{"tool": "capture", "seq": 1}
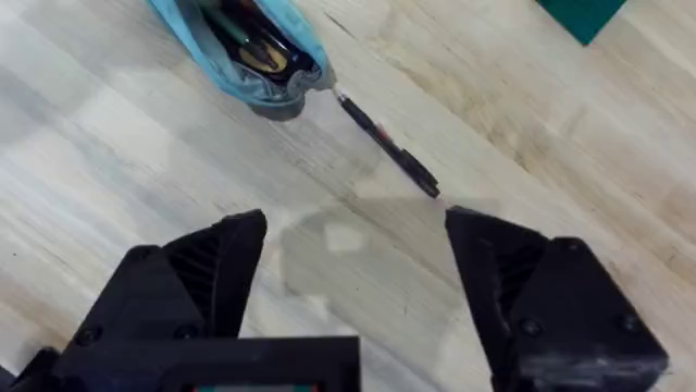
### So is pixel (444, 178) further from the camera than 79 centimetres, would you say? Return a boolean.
False

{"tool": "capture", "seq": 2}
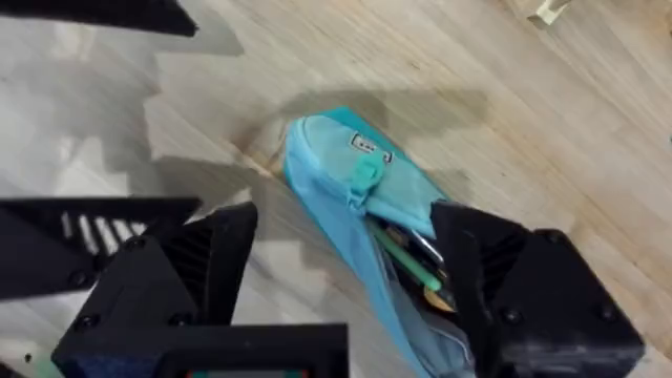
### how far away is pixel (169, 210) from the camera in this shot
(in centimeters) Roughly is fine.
20 centimetres or so.

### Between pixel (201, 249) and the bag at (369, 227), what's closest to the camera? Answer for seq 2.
Pixel (201, 249) is closest.

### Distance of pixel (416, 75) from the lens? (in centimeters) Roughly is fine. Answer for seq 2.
Pixel (416, 75) sits about 32 centimetres away.

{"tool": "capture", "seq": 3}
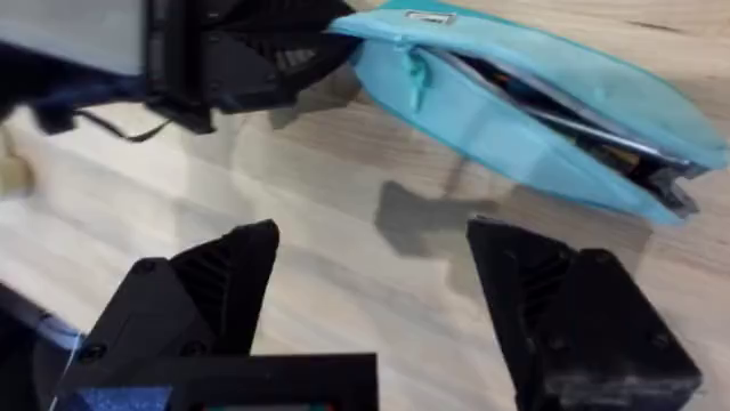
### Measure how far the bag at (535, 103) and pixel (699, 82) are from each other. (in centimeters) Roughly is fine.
Around 11 centimetres, point to point.

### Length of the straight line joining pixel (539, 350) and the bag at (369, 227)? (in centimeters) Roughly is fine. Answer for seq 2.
Roughly 15 centimetres.

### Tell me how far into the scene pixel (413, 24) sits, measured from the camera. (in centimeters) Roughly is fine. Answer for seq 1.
Depth: 39 centimetres.

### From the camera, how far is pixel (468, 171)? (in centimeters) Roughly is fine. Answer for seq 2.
Approximately 33 centimetres.

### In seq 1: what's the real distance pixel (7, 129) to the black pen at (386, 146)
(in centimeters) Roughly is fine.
roughly 36 centimetres

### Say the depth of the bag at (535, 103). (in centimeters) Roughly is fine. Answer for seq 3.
The camera is 22 centimetres from the bag at (535, 103).

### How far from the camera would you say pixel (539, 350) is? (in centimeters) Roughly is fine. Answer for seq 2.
Its depth is about 10 centimetres.

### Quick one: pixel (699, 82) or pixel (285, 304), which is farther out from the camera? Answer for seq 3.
Probably pixel (285, 304).

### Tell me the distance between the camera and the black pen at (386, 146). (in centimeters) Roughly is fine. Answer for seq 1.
Close to 38 centimetres.

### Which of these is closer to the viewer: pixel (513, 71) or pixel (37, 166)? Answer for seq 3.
The nearer one is pixel (513, 71).

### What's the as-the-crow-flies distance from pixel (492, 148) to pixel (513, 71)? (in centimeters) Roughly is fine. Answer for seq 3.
Approximately 6 centimetres.

